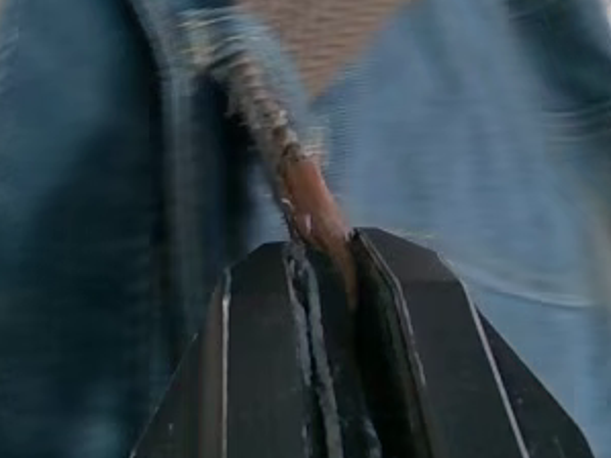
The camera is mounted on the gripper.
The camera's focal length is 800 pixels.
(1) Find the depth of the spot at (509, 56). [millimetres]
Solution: around 335 millimetres
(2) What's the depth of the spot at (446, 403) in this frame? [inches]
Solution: around 2.5 inches
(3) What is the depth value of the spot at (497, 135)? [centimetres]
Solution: around 28.4 centimetres
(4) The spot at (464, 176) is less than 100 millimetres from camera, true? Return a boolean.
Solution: false
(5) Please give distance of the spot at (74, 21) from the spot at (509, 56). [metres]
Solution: around 0.226 metres
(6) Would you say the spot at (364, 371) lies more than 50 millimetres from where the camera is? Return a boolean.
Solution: true
